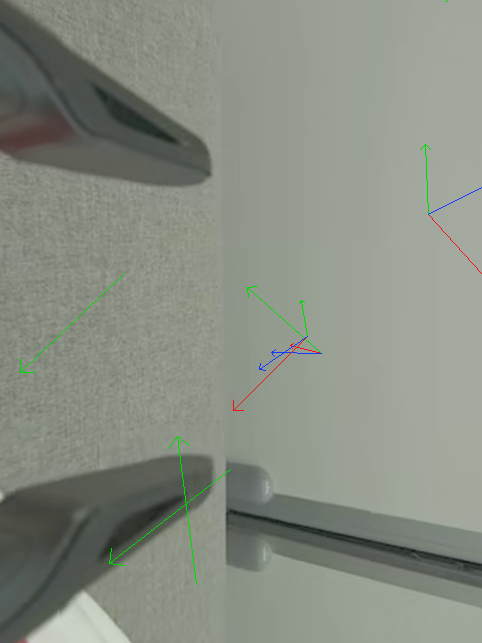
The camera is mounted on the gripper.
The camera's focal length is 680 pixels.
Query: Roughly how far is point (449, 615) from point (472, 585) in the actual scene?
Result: My estimate is 4.0 centimetres.
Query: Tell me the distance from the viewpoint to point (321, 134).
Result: 67.3 centimetres, roughly.
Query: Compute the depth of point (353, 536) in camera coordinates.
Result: Point (353, 536) sits about 69.8 centimetres away.
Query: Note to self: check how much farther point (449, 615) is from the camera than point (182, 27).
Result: It's 29.8 centimetres farther away.
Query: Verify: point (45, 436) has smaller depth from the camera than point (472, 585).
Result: Yes
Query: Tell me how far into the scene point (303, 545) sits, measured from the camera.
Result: Close to 71.5 centimetres.
